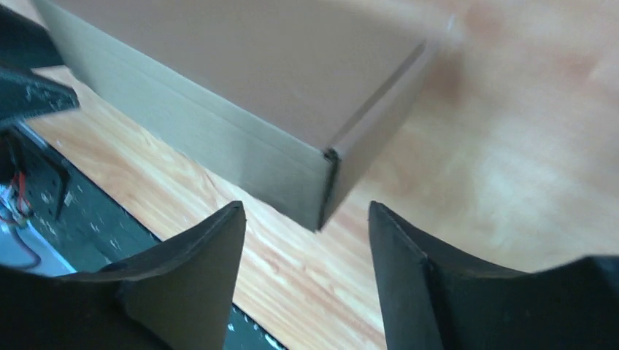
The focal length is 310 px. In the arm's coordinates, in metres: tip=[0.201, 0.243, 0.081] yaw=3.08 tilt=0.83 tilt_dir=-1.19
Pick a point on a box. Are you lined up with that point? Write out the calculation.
Box: at (260, 98)
Where the gripper would land if lowered vertically: (340, 187)
Offset right in the picture ≈ 0.005 m (measured parallel to the ground, though from here the point appears left of the landing spot)
Offset up in the picture ≈ 0.050 m
Picture right, in the arm's axes = (cos(yaw), sin(yaw)) = (cos(3.08), sin(3.08)) = (-0.998, 0.062)
Picture up, in the arm's axes = (-sin(yaw), cos(yaw)) = (-0.062, -0.998)
Move = offset right × picture right + offset up × picture up = 0.005 × (-0.998, 0.062) + 0.050 × (-0.062, -0.998) = (-0.008, -0.050) m
New position = tip + move = (0.201, 0.243) + (-0.008, -0.050) = (0.193, 0.193) m
Length of the move = √((-0.008)² + (-0.050)²) = 0.051 m
Lined up (within 0.02 m)? 0.051 ≥ 0.02, so no
